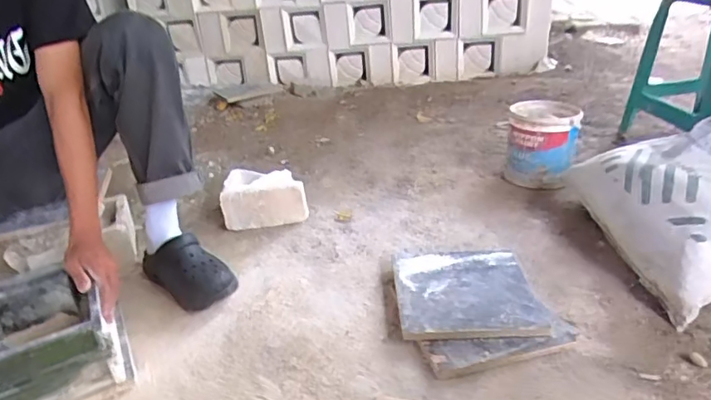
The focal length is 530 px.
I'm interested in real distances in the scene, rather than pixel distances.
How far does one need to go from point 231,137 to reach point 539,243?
1078 millimetres

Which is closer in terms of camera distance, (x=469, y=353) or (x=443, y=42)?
(x=469, y=353)

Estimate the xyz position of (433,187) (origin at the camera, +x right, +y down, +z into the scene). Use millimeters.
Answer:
(213, -33, 1431)

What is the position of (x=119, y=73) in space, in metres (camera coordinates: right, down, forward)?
(-0.390, -0.209, 0.870)

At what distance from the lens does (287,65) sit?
2.20 meters

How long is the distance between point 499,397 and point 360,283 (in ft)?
1.16

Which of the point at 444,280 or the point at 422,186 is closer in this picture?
the point at 444,280

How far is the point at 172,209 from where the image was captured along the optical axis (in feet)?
3.32

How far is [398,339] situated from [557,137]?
0.72 metres

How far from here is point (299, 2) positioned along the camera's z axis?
2.00m

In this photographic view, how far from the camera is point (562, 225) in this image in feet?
3.91

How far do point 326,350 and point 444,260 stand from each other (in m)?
0.31

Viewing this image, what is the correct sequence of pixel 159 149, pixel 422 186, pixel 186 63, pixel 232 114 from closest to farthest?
pixel 159 149, pixel 422 186, pixel 232 114, pixel 186 63

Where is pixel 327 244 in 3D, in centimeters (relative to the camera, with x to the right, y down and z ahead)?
(-6.2, 9.8, 116.7)

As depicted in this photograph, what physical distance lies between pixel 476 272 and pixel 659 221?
1.108 ft

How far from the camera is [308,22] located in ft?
6.78

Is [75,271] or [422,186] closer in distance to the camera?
[75,271]

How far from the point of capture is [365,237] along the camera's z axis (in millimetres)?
1195

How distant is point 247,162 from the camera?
161.1 cm

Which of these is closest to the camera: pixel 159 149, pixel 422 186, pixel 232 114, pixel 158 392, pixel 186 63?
pixel 158 392

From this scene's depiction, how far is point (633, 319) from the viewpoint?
93.0 cm

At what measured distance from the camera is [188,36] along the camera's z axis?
7.139ft

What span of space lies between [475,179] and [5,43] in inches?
43.36
